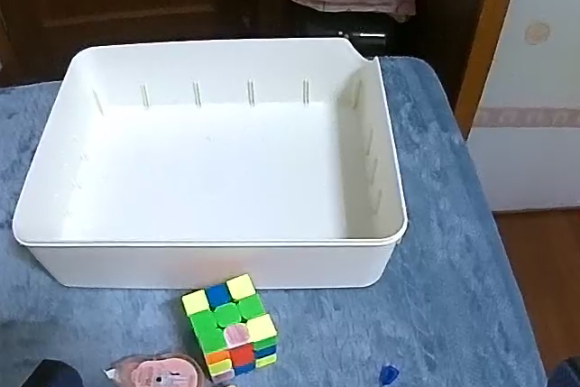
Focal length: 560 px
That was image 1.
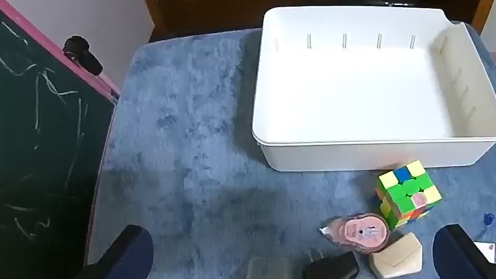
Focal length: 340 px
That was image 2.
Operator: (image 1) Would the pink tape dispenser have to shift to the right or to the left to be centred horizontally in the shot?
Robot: right
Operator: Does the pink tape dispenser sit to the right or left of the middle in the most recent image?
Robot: right
